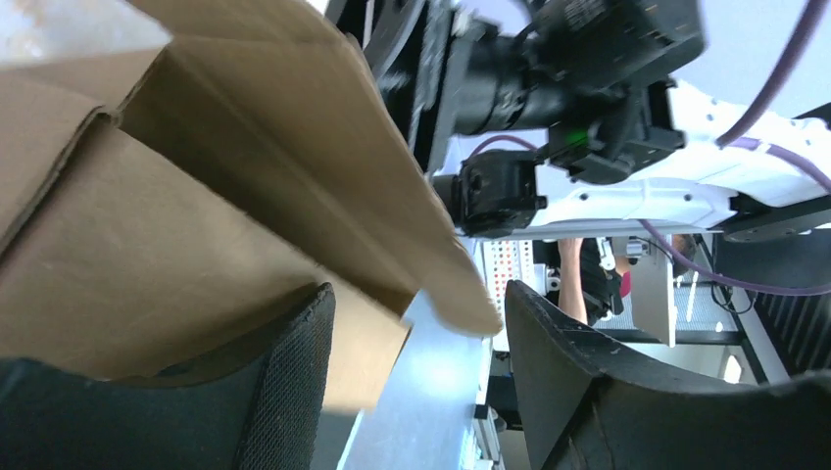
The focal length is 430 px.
Query: I need to line up with the brown cardboard box at (145, 271). How far sideways?
Result: 0.069 metres left.
Query: what is distance of the brown cardboard box at (145, 271) to the camera
Result: 0.104 metres.
